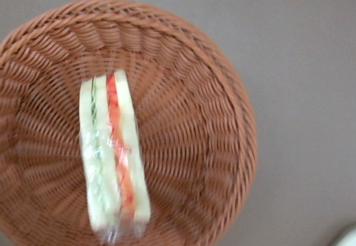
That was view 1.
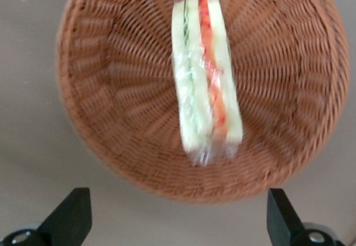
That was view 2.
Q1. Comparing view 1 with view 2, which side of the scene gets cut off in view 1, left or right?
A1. Left

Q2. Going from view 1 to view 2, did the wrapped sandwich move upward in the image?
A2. Yes

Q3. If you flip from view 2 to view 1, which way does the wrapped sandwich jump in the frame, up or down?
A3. Down

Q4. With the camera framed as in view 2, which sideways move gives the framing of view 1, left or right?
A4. Right

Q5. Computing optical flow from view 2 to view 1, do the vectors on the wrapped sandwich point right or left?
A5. Left

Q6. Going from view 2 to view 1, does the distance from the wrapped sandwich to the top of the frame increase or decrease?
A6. Increase

